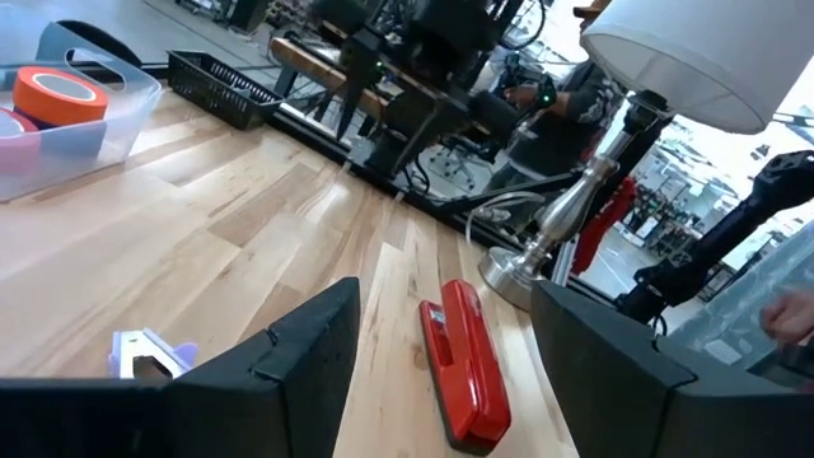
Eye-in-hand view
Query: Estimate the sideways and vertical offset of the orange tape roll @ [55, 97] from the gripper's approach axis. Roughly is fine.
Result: It's 30 centimeters left and 5 centimeters up.
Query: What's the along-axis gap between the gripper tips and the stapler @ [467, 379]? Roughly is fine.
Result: It's 19 centimeters.
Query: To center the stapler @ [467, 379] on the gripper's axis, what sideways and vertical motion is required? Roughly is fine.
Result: Shift 4 centimeters right and 18 centimeters down.
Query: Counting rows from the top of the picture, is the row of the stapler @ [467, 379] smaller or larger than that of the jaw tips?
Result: The row number is larger for the stapler @ [467, 379].
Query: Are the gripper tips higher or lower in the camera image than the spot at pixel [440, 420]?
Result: In the camera image, the gripper tips appear higher than the spot at pixel [440, 420].
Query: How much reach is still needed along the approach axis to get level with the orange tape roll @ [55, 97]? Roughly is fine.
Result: Approximately 26 centimeters.
